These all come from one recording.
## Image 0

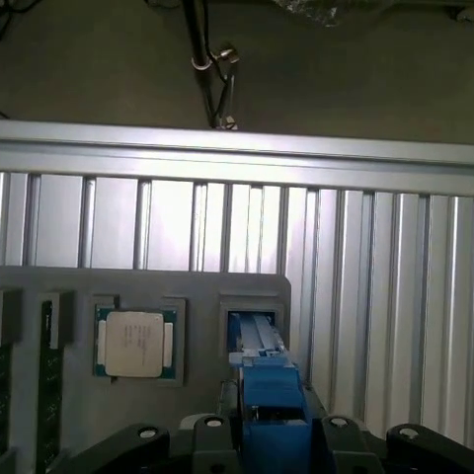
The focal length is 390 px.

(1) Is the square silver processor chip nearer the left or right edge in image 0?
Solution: left
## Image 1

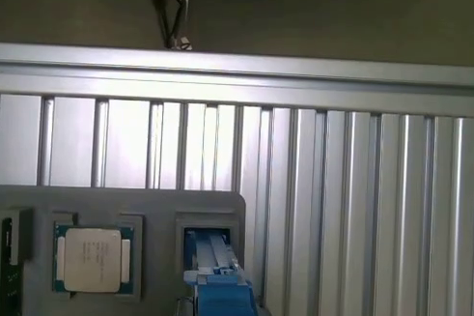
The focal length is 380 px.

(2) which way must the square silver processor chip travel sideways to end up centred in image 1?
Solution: right
